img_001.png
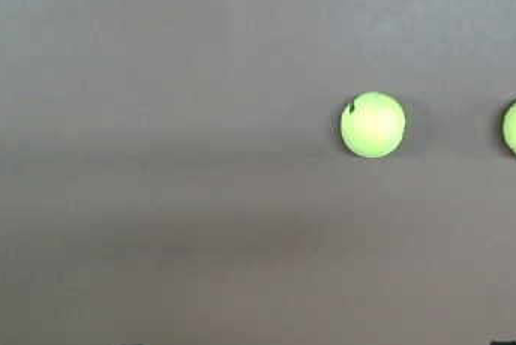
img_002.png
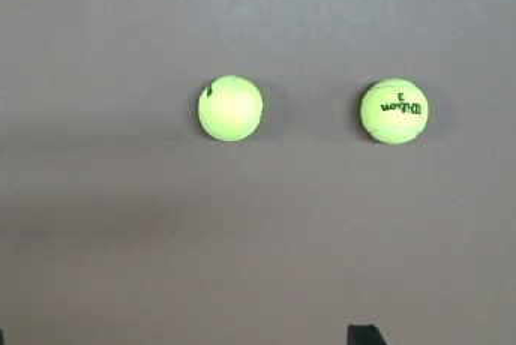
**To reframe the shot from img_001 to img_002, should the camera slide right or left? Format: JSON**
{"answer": "right"}

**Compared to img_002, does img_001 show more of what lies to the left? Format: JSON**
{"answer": "yes"}

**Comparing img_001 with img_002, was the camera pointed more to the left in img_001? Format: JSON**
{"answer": "yes"}

